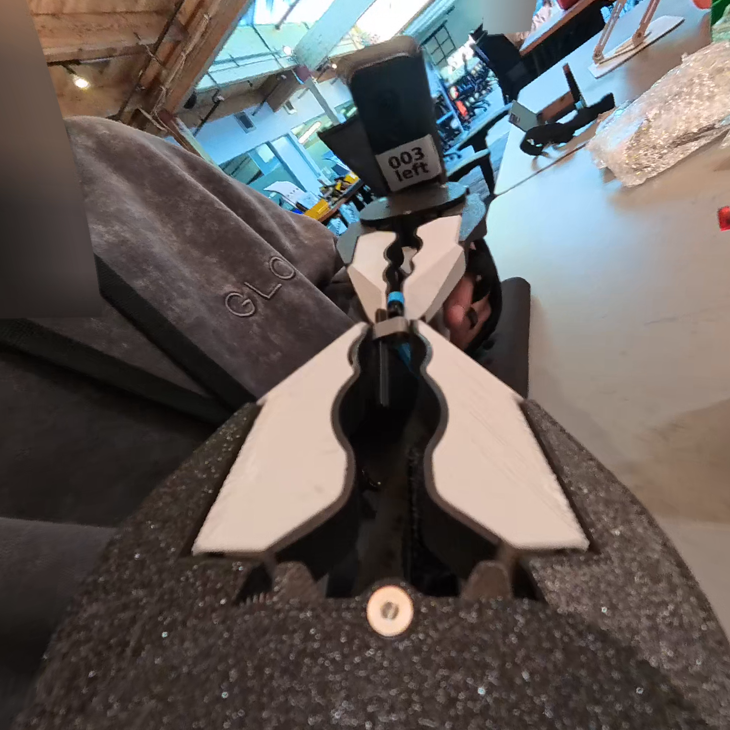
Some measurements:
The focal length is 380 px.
Give me the depth of pixel (318, 483). Use centimeters. 7.5 centimeters
Is pixel (111, 43) or pixel (352, 368) the nearer one? pixel (352, 368)
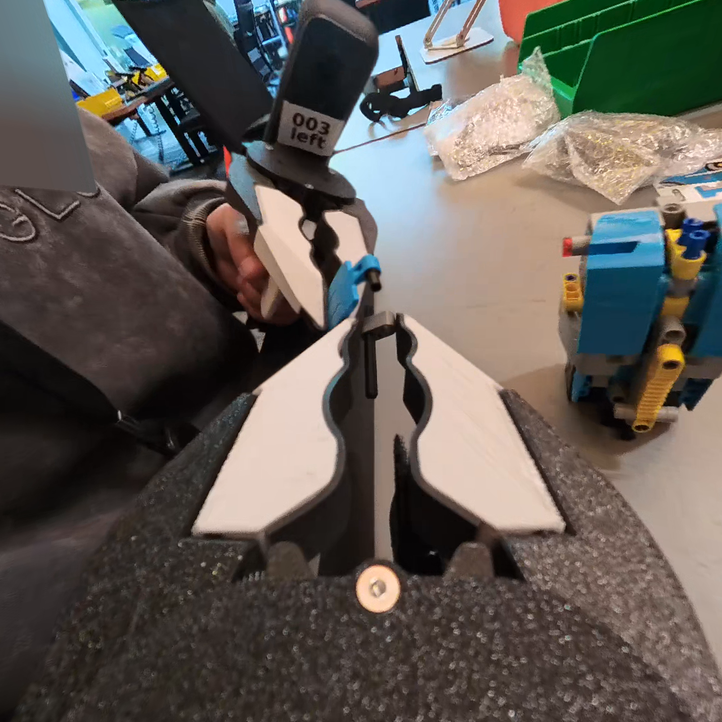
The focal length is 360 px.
Give me the depth of pixel (150, 186). Use centimeters. 34.5 centimeters
Is pixel (536, 109) or pixel (53, 307) the nearer one? pixel (53, 307)
